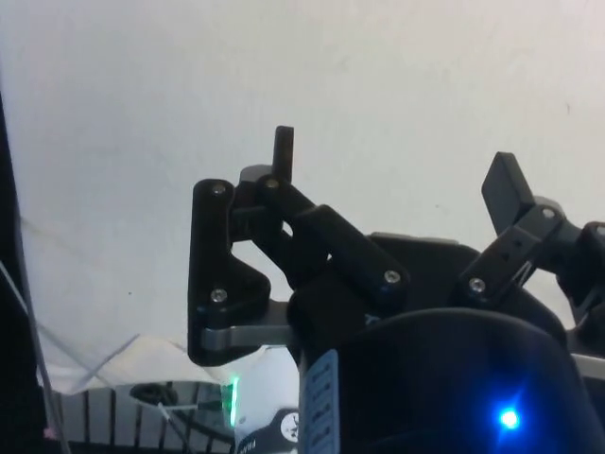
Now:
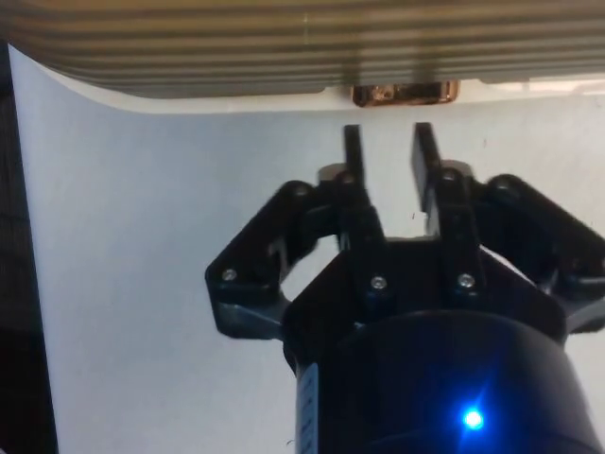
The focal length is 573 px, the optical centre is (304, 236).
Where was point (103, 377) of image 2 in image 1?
[60, 124]
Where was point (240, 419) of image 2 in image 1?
[189, 167]
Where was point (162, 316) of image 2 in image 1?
[116, 62]
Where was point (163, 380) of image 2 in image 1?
[118, 128]
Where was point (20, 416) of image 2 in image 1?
out of view
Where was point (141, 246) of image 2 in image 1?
out of view
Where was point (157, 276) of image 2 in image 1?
[110, 20]
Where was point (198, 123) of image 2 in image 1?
out of view
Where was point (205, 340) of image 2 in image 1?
[157, 89]
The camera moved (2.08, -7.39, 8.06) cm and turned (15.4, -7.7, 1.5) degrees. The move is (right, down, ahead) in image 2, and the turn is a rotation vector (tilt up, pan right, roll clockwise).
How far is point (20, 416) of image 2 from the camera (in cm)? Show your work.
Match in image 1: out of view, so can't triangulate
Estimated depth: about 153.9 cm
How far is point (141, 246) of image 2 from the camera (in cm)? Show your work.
Match in image 1: out of view, so can't triangulate
Estimated depth: about 46.2 cm
